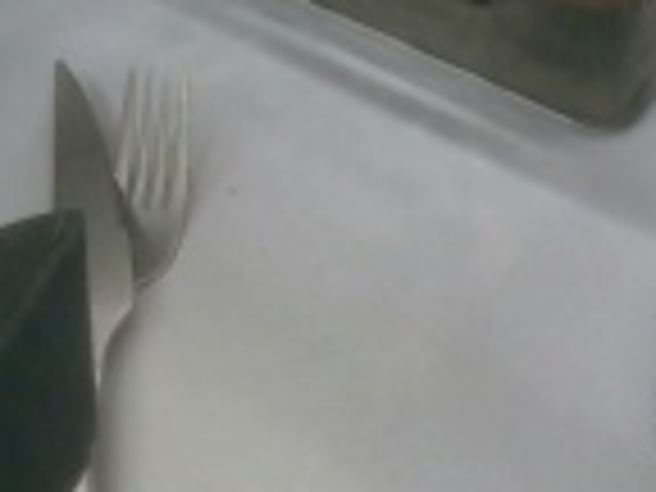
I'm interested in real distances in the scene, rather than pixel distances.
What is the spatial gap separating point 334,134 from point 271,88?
1.15 inches

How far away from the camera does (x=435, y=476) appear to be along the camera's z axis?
0.22m

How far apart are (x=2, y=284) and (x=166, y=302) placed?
179mm

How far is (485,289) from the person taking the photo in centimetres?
24.7

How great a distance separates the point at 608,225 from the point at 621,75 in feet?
0.12

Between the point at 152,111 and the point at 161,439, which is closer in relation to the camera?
the point at 161,439

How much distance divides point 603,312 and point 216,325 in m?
0.10

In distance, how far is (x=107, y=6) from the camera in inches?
13.17

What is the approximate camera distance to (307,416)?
0.23m

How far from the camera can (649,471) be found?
0.21m

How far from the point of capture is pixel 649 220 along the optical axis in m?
0.25

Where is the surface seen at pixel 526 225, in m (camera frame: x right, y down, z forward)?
(0.050, -0.005, 0.256)

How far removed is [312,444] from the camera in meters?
0.23

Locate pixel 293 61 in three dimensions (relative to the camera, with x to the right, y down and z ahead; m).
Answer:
(-0.011, -0.057, 0.304)

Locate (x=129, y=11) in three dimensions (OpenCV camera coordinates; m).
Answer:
(-0.067, -0.080, 0.332)

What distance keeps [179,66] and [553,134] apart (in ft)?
0.39

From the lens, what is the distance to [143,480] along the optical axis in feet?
0.76

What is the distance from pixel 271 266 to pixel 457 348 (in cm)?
5.4

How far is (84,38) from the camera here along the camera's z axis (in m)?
0.33
